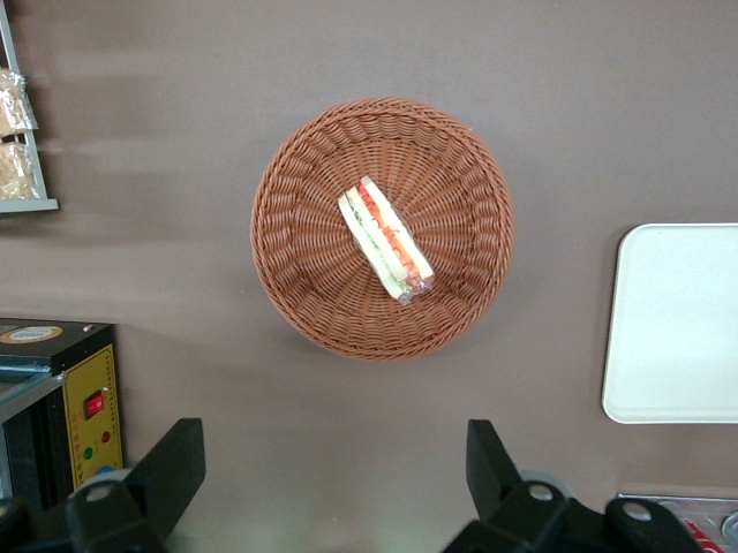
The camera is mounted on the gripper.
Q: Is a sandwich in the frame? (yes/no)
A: Yes.
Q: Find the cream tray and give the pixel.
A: (680, 324)
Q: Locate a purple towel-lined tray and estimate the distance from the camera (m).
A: Not in view.
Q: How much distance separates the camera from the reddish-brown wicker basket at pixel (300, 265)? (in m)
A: 0.549
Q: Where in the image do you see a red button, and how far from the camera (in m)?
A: (95, 406), 0.544 m
